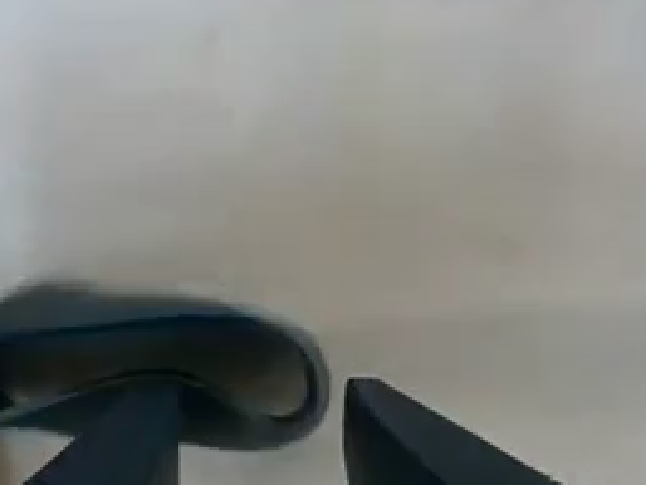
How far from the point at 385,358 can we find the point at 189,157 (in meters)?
0.04

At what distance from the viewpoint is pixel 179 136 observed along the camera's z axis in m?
0.12

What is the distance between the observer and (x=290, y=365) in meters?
0.12

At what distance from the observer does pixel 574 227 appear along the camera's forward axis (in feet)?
0.38

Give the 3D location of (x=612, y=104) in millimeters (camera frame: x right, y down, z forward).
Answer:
(36, -17, 112)

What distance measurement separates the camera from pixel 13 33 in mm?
111

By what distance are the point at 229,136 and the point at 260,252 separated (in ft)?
0.06

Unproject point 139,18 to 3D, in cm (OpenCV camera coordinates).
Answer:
(-2.5, -3.1, 11.1)

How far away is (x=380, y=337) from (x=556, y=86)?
4.1 cm

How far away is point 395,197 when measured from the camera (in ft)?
0.38

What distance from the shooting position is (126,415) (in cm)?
8.8

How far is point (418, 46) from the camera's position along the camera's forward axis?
11.1 cm

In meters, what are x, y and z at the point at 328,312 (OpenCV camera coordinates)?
(0.000, 0.010, 0.121)

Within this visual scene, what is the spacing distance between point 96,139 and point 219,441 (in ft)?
0.16

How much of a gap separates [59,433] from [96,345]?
0.052 feet

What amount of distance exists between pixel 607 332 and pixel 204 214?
0.06 m

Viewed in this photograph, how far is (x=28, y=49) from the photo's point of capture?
112mm

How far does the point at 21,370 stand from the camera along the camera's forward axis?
0.12 m
